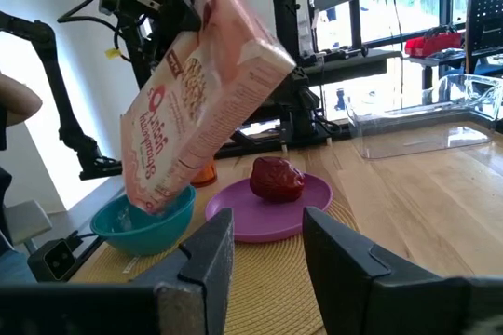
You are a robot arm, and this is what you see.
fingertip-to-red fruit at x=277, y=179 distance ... 35 cm.
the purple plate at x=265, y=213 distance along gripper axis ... 32 cm.
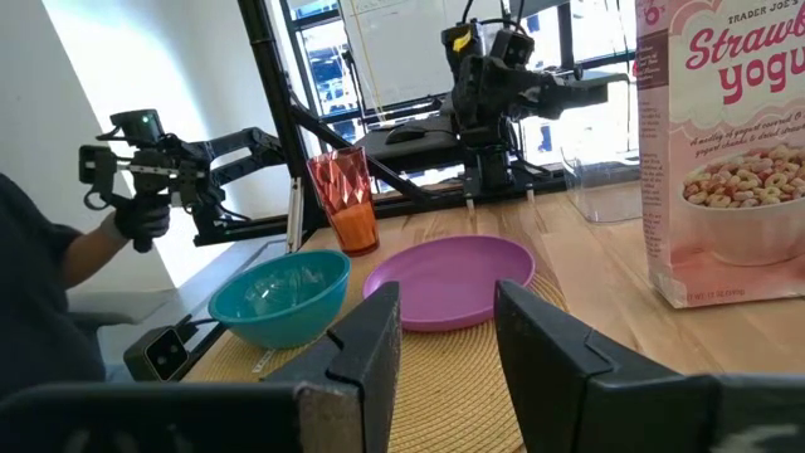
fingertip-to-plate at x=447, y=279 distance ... 39 cm.
